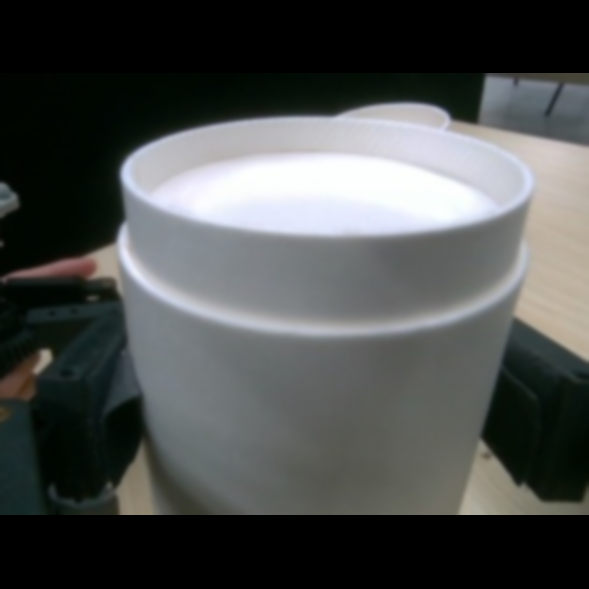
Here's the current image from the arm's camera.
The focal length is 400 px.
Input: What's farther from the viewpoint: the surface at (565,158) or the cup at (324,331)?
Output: the surface at (565,158)
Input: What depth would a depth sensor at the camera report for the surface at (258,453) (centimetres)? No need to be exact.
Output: approx. 6 cm
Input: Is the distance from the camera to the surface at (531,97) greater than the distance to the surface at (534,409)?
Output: yes
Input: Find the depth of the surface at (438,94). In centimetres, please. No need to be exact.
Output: approx. 129 cm
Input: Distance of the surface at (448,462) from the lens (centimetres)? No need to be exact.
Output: approx. 7 cm
